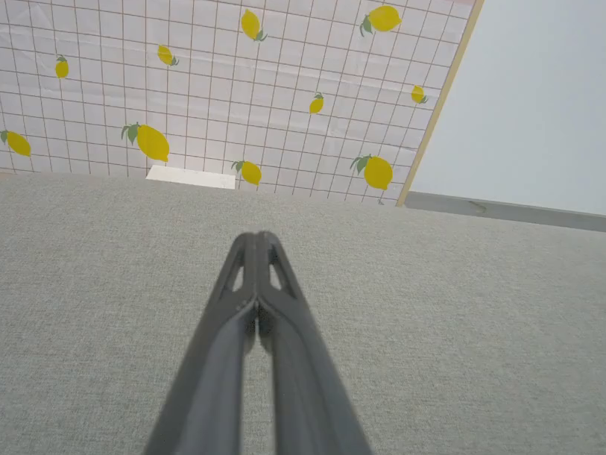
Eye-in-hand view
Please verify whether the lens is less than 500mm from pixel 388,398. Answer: yes
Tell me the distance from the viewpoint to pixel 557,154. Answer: 127.4cm
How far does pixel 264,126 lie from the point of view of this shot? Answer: 89.2cm
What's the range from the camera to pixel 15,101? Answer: 75.8cm
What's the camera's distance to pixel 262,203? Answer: 42.5cm
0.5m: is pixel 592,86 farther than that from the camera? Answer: yes
